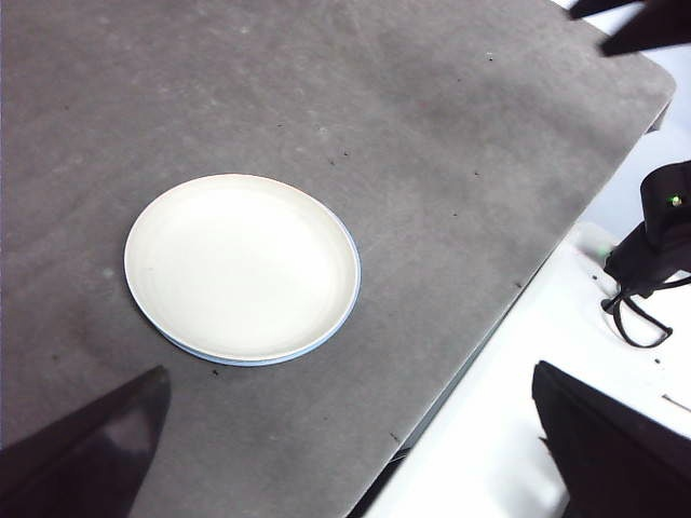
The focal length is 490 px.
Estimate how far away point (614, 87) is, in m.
0.794
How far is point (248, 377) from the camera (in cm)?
41.6
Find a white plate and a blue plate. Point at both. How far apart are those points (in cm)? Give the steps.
White plate: at (241, 264), depth ~ 46.9 cm
Blue plate: at (260, 362), depth ~ 41.4 cm
Gap in the image plane ~ 8.7 cm
Depth gap = 46.9 - 41.4 = 5.5 cm
Distance = sqrt(gap in the image plane**2 + depth gap**2) = sqrt(8.7**2 + 5.5**2) = 10.3 cm
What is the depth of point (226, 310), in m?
0.439
